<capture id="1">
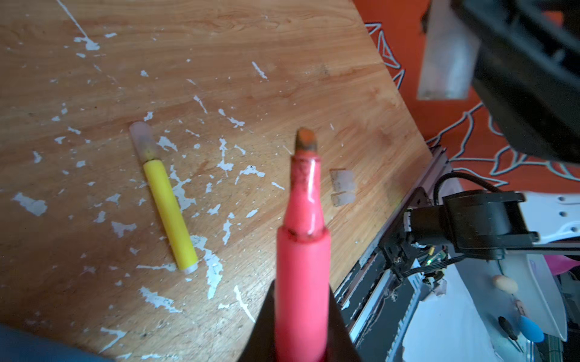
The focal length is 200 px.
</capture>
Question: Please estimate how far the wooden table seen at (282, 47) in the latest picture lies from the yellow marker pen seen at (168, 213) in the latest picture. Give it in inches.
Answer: 11.2

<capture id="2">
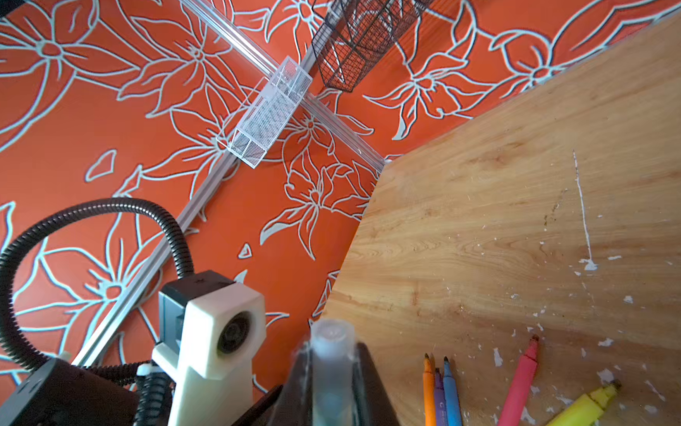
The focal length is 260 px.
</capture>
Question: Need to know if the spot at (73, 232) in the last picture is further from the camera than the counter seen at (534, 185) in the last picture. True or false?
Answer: True

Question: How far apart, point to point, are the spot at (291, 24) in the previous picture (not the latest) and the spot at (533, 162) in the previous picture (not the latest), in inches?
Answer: 23.6

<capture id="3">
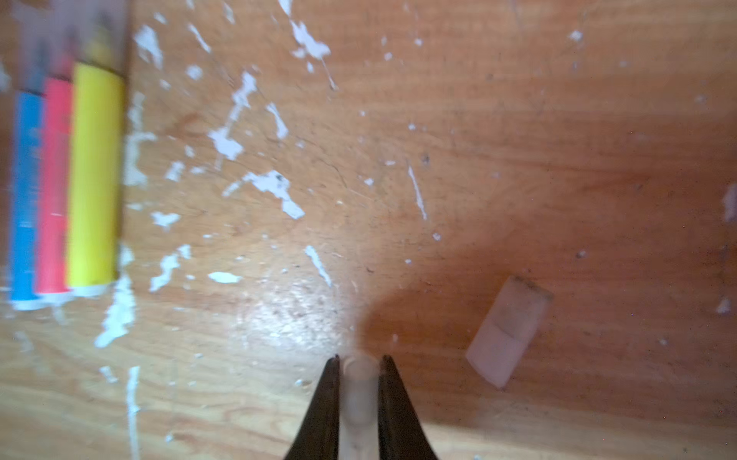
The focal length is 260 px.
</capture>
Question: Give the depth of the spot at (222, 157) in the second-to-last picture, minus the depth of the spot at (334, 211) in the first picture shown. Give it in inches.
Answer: 15.3

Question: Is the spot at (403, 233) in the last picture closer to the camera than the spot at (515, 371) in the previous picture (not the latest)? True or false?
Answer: True

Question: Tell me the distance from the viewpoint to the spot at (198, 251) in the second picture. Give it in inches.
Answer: 25.1

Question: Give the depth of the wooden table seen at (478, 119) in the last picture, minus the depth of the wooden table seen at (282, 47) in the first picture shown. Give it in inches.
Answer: -9.0

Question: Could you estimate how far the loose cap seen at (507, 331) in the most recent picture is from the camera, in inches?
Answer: 4.0

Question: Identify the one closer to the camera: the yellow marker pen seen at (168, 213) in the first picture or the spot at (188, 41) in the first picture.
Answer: yellow marker pen seen at (168, 213) in the first picture

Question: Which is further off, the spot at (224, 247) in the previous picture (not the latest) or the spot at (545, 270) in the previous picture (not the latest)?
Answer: spot at (224, 247) in the previous picture (not the latest)

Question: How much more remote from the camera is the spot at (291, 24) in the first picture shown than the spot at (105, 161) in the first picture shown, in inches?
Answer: 7.1

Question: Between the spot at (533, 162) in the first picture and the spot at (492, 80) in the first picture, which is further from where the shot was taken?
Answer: spot at (533, 162) in the first picture

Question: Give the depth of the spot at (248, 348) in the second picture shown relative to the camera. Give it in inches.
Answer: 5.1

